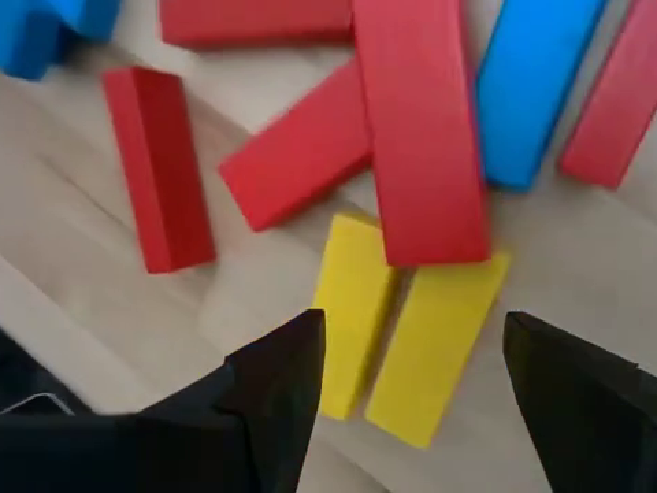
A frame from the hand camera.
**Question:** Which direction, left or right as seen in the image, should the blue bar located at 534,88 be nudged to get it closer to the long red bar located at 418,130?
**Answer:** Left

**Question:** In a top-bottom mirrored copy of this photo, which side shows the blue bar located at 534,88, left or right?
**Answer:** Right

